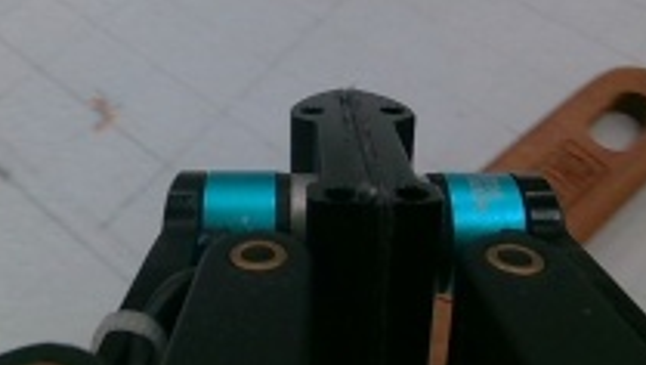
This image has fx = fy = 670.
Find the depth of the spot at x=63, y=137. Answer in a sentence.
The spot at x=63, y=137 sits about 6 inches away.

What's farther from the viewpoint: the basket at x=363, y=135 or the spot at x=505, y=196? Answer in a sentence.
I can't tell, because I don't see any basket.

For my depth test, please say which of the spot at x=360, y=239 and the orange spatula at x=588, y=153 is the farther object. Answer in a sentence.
The farther one is the orange spatula at x=588, y=153.

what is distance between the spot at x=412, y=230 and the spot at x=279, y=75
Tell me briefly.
Close to 4 inches.

